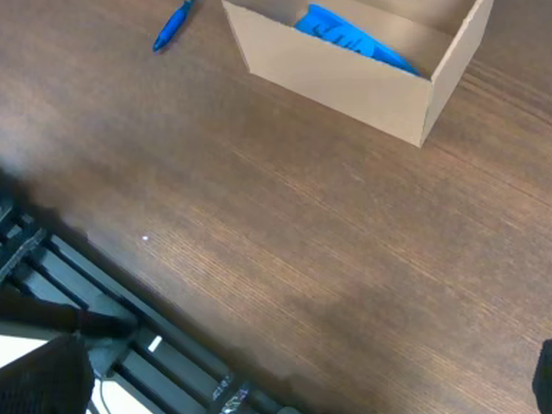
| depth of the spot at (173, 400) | 36.4 cm |
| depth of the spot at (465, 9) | 41.6 cm |
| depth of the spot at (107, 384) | 39.4 cm |
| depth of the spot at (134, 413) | 38.3 cm |
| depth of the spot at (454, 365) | 34.9 cm |
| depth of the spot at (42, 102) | 51.8 cm |
